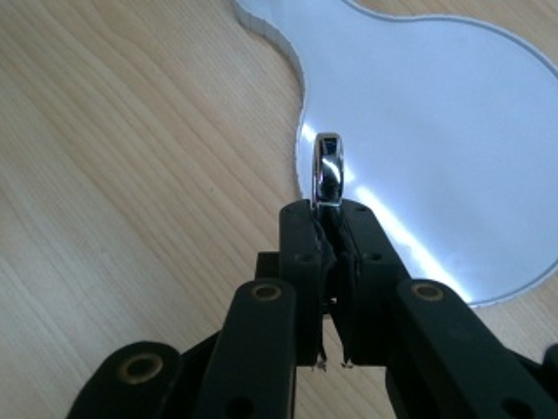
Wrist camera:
The spot at pixel [166, 151] — depth?
22.9 cm
Okay, the spot at pixel [403, 381] versus the spot at pixel [408, 70]: which one's closer to the camera?
the spot at pixel [403, 381]
What is the depth value of the spot at pixel [82, 264]?
22.0 cm
Need depth of the spot at pixel [30, 213] from the camera.
22.6 cm
How far away from the viewer does the spot at pixel [96, 212] sit?
22.5 cm
Q: distance between the spot at pixel [30, 213] and the spot at pixel [166, 151]?
8.7 cm
